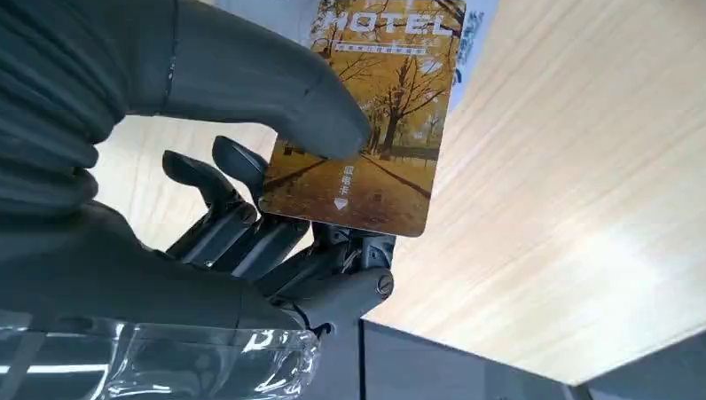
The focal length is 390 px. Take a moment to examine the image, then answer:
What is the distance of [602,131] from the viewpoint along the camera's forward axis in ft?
0.80

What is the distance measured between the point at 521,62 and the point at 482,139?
0.173 ft

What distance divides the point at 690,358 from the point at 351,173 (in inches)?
117.96

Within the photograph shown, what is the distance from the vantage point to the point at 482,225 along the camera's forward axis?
30.1 cm

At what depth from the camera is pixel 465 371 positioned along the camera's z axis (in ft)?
7.42

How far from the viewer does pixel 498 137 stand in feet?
0.81

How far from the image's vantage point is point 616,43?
0.20 metres

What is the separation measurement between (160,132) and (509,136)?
0.23 metres

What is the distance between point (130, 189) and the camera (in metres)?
0.29

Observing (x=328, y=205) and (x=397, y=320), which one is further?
(x=397, y=320)

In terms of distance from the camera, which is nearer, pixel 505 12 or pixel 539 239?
pixel 505 12

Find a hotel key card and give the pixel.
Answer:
(372, 113)

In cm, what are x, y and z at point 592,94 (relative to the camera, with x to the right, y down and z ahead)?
(14.4, -6.3, 22.5)

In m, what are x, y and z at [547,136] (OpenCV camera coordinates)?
(0.126, -0.041, 0.245)

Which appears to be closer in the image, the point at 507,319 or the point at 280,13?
the point at 280,13

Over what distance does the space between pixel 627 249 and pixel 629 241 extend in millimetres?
11

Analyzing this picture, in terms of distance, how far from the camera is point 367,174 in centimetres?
12.6

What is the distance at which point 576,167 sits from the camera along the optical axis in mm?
262
